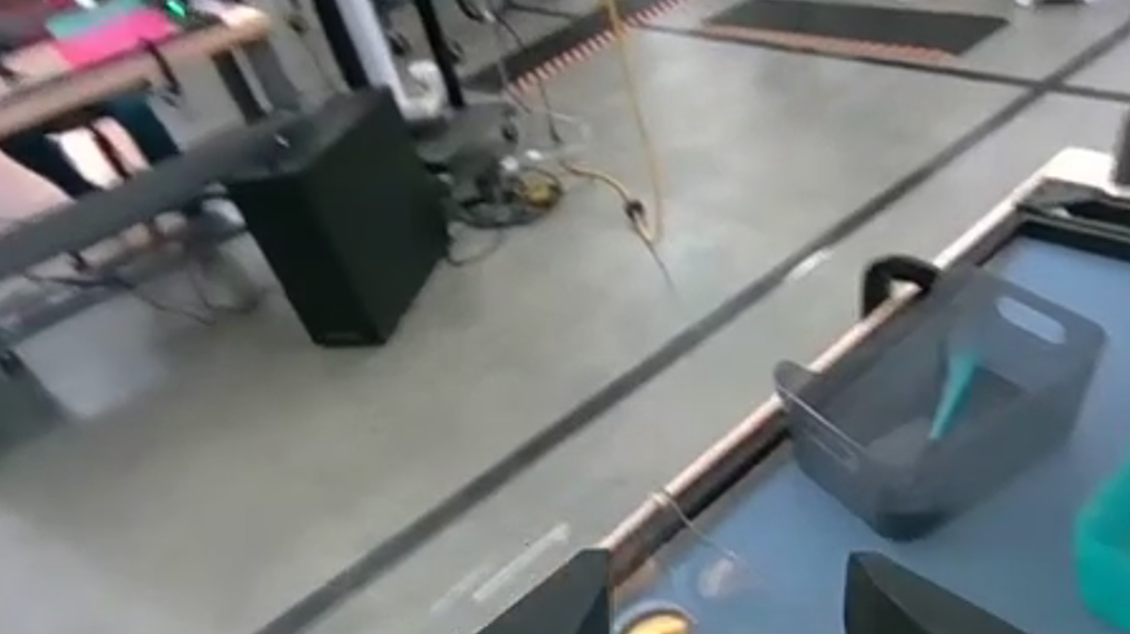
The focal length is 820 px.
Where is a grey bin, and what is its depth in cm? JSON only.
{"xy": [903, 473], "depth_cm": 50.2}
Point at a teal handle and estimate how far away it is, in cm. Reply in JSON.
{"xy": [956, 395], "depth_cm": 62.7}
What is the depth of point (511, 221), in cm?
294.5
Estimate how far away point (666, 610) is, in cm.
53.5
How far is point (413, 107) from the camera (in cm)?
330.1
